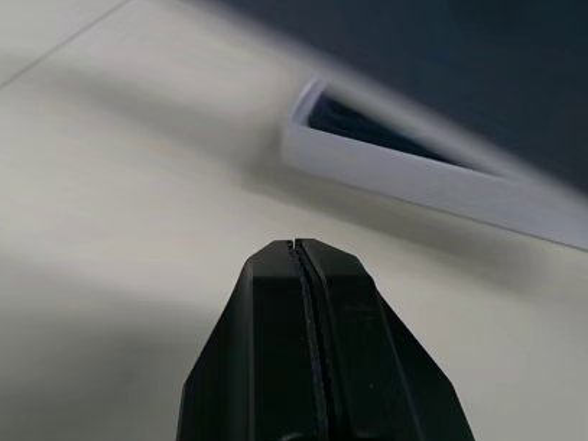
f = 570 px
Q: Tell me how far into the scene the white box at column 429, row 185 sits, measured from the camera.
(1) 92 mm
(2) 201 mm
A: 2
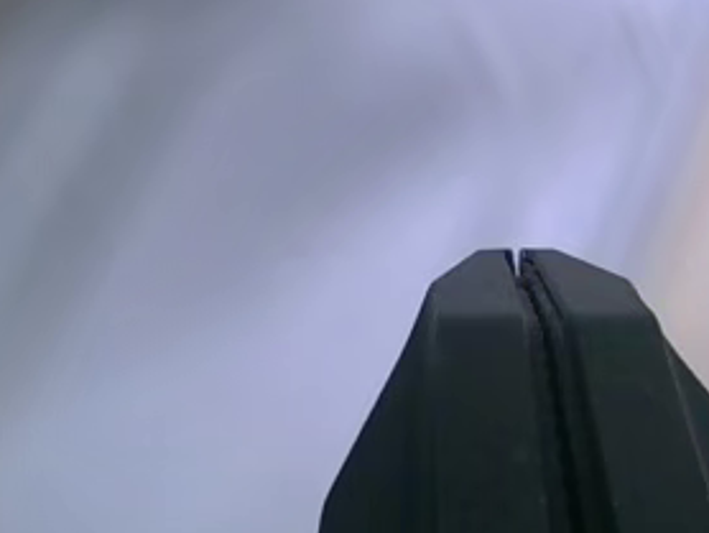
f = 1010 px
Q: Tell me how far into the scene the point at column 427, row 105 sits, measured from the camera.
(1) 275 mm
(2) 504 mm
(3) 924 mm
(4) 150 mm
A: 4
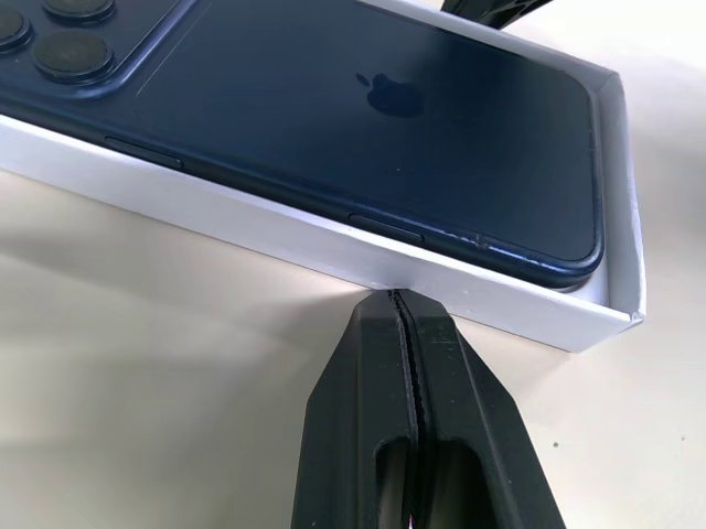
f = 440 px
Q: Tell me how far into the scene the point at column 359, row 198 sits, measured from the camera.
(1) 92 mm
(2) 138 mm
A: 1
